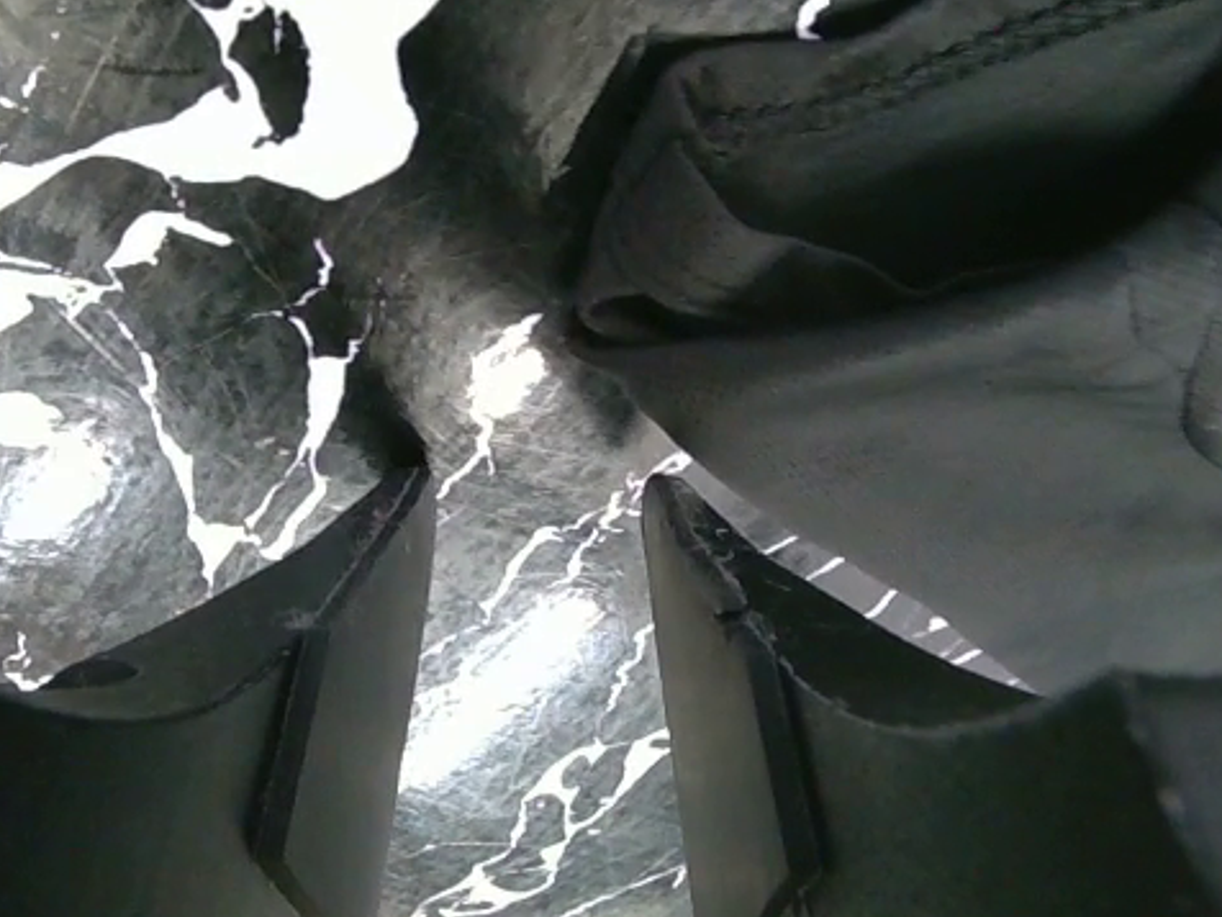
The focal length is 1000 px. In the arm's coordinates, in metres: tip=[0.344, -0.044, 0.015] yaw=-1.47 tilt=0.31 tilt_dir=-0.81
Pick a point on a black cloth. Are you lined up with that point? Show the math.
Black cloth: at (984, 276)
Where the gripper would land: (523, 465)
Error right in the image ≈ 0.063 m
Error up in the image ≈ 0.033 m
Image right, in the arm's axes = (cos(yaw), sin(yaw)) = (cos(-1.47), sin(-1.47)) = (0.101, -0.995)
Image up, in the arm's axes = (-sin(yaw), cos(yaw)) = (0.995, 0.101)
Move = error right * image right + error up * image up = 0.063 * (0.101, -0.995) + 0.033 * (0.995, 0.101) = (0.039, -0.059) m
New position = tip + move = (0.344, -0.044) + (0.039, -0.059) = (0.383, -0.103) m
Distance to move = sqrt(0.039^2 + (-0.059)^2) = 0.071 m
Lined up (within 0.02 m)? 0.071 >= 0.02, so no
